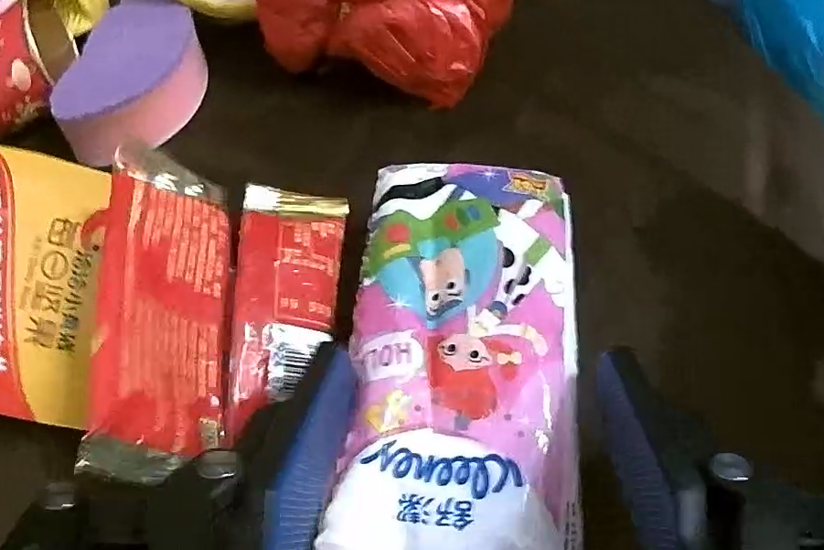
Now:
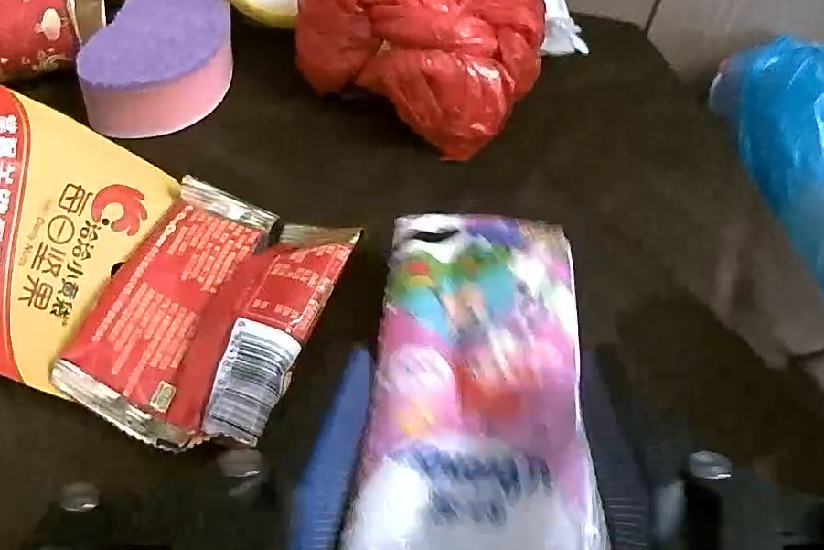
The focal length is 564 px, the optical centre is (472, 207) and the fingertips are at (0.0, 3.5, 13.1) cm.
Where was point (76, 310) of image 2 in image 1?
[80, 341]
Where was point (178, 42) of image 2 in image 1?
[145, 57]
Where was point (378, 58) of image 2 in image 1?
[340, 22]
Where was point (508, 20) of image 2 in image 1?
out of view
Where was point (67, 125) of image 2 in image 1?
[46, 164]
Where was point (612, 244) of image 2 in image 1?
[624, 157]
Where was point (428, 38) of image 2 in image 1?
out of view
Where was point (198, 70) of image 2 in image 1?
[168, 78]
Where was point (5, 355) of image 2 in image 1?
[17, 398]
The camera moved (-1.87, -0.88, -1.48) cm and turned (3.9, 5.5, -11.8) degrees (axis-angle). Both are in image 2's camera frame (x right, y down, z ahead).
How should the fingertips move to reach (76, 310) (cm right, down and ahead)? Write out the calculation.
Match in image 1: (80, 341)
Lens distortion: too large to triangulate
Depth by eye ≈ 14.2 cm
Right of the camera ≈ -12.4 cm
Down from the camera ≈ 3.2 cm
From the fingertips = (right, down, depth) - fingertips = (-12.4, 3.2, 14.2) - (0.0, 3.5, 13.1) = (-12.4, -0.3, 1.1) cm
Would closing now pinch that exact spot? no
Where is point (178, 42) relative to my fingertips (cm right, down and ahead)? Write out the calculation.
Match in image 1: (145, 57)
Lens distortion: too large to triangulate
Depth by eye ≈ 21.1 cm
Right of the camera ≈ -12.6 cm
Down from the camera ≈ -7.1 cm
From the fingertips = (right, down, depth) - fingertips = (-12.6, -7.1, 21.1) - (0.0, 3.5, 13.1) = (-12.6, -10.6, 8.0) cm
Would closing now pinch that exact spot? no
